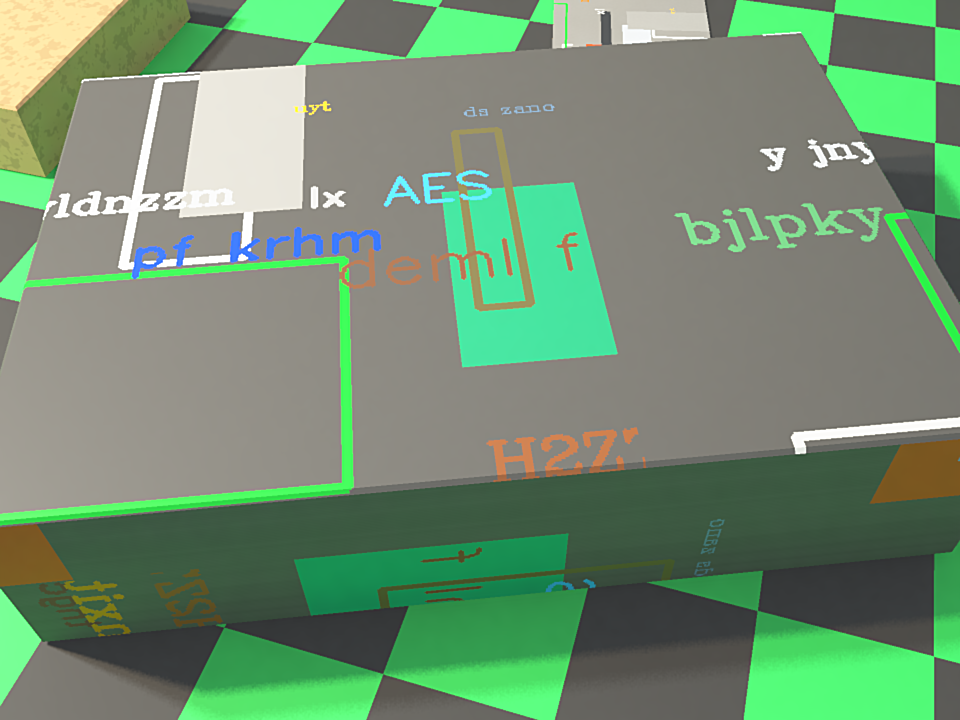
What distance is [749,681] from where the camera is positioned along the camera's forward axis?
0.627 feet

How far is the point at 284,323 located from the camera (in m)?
0.194

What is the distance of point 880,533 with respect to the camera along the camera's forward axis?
199 mm

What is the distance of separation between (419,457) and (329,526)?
0.82 inches

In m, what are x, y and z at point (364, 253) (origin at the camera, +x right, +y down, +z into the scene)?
(-0.024, -0.022, 0.207)

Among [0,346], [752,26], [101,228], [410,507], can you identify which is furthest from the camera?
[752,26]

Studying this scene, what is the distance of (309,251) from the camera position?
208mm

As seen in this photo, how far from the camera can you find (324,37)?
0.343 meters

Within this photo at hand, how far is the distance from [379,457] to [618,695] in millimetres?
67

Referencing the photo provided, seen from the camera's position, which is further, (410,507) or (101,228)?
(101,228)

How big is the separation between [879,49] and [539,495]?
0.240 metres

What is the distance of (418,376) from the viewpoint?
0.185 meters

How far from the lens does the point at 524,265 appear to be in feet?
0.670

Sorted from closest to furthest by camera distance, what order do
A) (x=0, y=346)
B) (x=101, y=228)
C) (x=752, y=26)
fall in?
1. (x=101, y=228)
2. (x=0, y=346)
3. (x=752, y=26)

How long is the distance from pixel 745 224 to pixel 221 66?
0.657 feet

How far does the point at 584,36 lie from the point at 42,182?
182 mm

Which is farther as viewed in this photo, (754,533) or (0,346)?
(0,346)

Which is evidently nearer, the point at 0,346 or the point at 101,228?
the point at 101,228

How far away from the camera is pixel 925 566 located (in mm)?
207

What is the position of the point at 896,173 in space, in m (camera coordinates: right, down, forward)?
(0.123, -0.055, 0.291)

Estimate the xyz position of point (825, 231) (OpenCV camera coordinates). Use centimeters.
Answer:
(7.4, -2.7, 21.0)

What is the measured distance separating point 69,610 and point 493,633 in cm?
8.2

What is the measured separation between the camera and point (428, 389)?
183 mm
